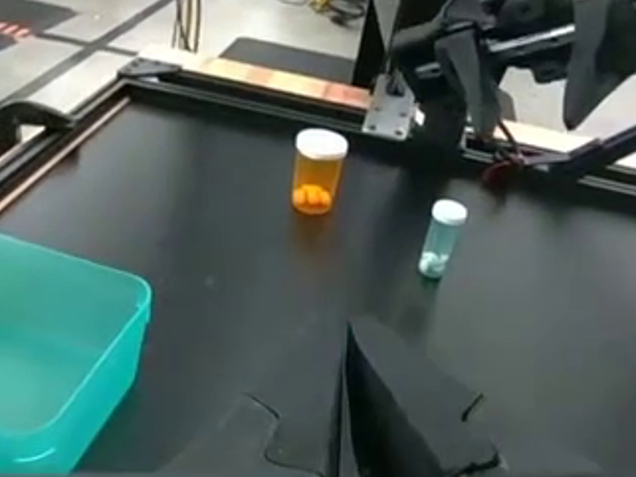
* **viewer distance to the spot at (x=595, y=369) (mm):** 507
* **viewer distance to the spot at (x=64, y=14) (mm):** 3413
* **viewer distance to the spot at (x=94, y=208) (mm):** 580
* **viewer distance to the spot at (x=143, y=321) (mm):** 389
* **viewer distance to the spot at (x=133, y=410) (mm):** 407
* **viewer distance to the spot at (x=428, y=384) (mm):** 78
